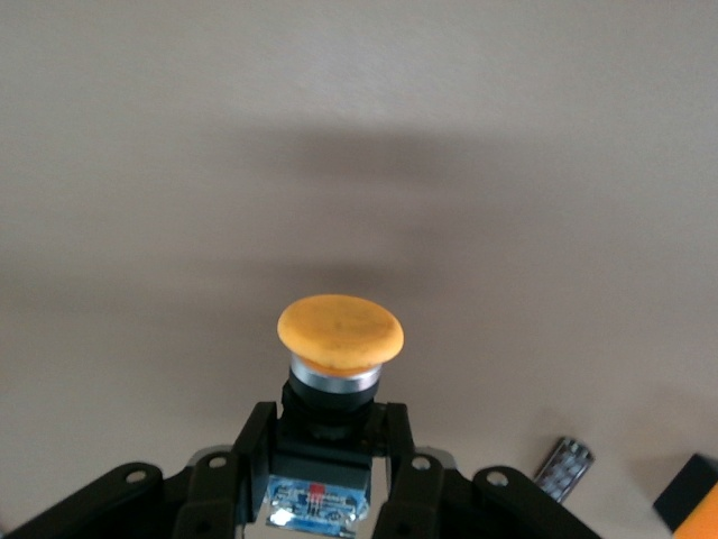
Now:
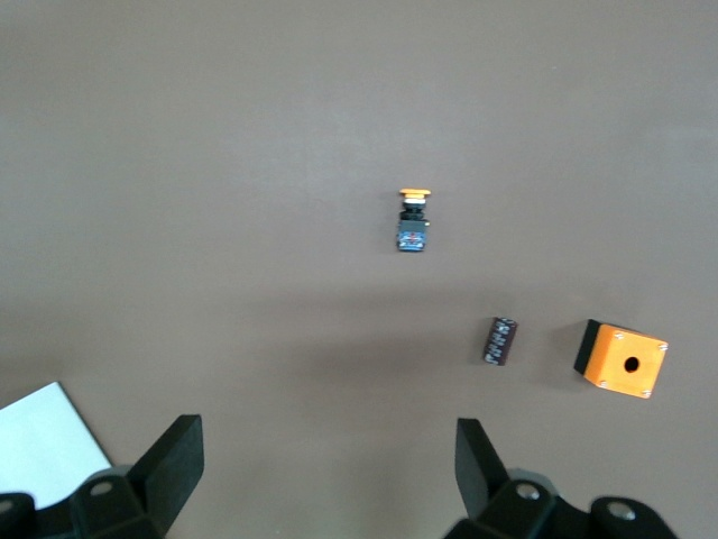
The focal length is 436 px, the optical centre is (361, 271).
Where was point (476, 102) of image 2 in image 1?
[613, 115]
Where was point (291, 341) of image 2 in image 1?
hidden
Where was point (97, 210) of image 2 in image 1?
out of view
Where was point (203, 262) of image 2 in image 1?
[129, 323]
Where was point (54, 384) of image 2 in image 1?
out of view
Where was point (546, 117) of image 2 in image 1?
out of view
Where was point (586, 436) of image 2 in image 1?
out of view
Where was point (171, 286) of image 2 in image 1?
[80, 352]
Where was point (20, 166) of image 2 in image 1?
out of view
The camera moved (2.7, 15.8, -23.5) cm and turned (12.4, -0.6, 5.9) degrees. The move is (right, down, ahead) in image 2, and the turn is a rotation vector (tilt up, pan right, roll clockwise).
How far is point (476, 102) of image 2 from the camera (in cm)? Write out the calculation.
In image 1: (613, 115)
Lens distortion: small
Corrected for the turn = (613, 115) rotated by (-12.4, 0.6, -5.9) degrees = (593, 191)
Parallax in x = 593 - 476 = 117 px
Pixels from centre = 593 - 361 = 232 px
Depth = (focal length * move right - pixels from centre * move ahead) / parallax = (436 * 2.7 - 232 * (-23.5)) / 117 = (1177.2 - (-5452)) / 117 = 6629.2 / 117 = 56.7 cm
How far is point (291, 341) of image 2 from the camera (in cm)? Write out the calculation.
In image 1: hidden, so can't triangulate
Depth: about 60.8 cm
